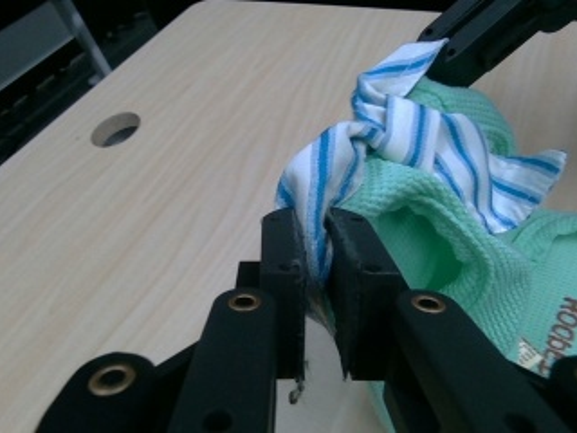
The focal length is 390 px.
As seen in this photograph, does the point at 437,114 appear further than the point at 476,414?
Yes

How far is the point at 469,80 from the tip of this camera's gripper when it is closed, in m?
0.099

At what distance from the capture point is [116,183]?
1.040ft

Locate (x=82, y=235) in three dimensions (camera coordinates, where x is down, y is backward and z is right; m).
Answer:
(0.014, -0.287, -0.155)

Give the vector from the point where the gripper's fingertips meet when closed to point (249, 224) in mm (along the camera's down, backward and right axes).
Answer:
(-1, -154, -34)

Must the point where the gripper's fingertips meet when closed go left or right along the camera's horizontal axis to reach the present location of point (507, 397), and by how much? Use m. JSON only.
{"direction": "right", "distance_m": 0.021}

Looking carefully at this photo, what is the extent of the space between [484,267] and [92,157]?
0.332 metres

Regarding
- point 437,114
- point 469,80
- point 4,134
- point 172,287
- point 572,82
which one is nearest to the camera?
point 437,114

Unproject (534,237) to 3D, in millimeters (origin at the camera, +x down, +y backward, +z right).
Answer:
(11, -215, 133)

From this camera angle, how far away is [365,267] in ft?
0.253

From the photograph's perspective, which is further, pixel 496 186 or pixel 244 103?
pixel 244 103

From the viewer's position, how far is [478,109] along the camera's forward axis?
0.493ft

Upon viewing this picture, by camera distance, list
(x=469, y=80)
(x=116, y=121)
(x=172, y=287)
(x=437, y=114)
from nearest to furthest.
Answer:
(x=437, y=114), (x=469, y=80), (x=172, y=287), (x=116, y=121)

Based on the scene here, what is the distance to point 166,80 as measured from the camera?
15.83 inches

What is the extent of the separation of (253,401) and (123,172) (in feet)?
1.020

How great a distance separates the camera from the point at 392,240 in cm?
12.5

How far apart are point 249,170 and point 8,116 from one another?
196.7 centimetres

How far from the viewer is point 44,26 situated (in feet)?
4.782

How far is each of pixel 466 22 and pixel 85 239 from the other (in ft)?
0.895

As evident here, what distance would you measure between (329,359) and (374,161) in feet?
0.424

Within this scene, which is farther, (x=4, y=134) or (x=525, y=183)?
(x=4, y=134)

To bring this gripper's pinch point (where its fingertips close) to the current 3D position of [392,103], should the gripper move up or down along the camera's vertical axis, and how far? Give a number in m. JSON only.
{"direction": "up", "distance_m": 0.040}

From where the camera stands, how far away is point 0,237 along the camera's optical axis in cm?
30.2

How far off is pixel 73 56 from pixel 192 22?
69.91 inches

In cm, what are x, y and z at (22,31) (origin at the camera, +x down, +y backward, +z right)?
(-68.6, -140.1, -98.7)

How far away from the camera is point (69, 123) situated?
385mm

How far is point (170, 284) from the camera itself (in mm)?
248
